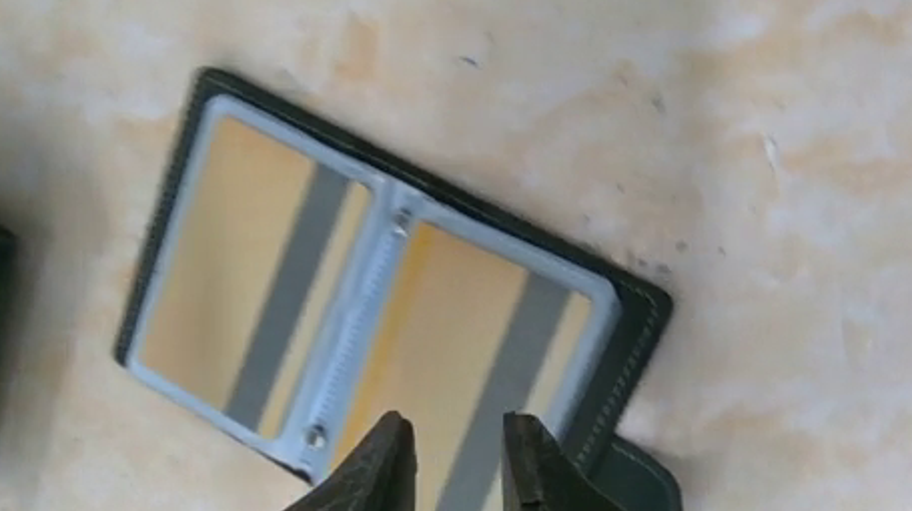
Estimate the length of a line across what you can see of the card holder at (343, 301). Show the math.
Physical size: about 15.2 cm
Edges: (153, 233), (600, 456)
Size in pixels = sqrt((600 - 153)^2 + (456 - 233)^2) = 500 px
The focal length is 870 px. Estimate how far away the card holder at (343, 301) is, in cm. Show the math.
Distance = focal length * physical size / size in pixels = 870 * 15.2 / 500 = 26.4 cm
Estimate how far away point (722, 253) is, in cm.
22.0
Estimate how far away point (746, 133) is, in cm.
21.5
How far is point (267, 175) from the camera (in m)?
0.252
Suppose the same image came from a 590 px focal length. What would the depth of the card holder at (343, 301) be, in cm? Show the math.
Distance = focal length * physical size / size in pixels = 590 * 15.2 / 500 = 17.9 cm
